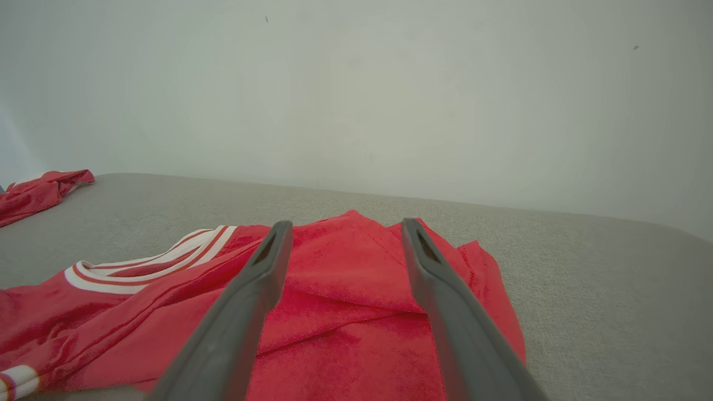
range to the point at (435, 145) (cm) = 49.3
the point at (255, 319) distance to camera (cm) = 7.7
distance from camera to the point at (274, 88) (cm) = 51.7
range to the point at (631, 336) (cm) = 19.8
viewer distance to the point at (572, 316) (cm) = 21.4
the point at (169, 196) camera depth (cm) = 40.2
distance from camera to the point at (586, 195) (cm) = 46.5
